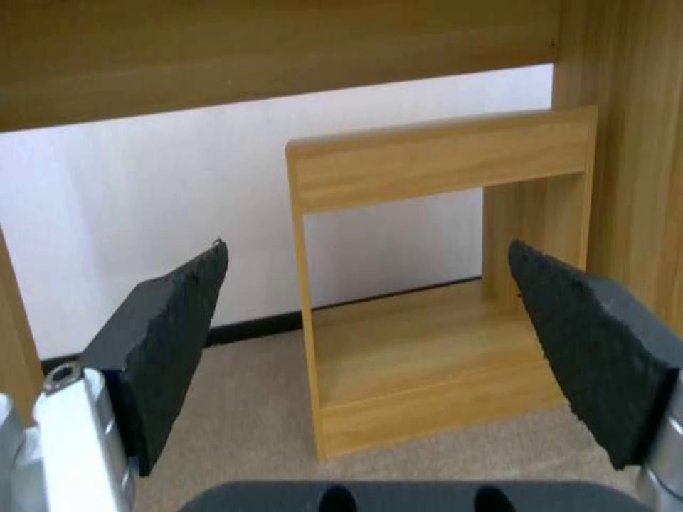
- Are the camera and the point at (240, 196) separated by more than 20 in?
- yes
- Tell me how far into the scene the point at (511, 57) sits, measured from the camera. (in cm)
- 79.5 cm
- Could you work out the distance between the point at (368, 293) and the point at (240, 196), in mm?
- 479 mm
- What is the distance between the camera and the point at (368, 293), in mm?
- 1180 mm
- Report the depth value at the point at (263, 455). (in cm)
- 73.9 cm
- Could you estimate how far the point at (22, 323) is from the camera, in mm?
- 790 mm
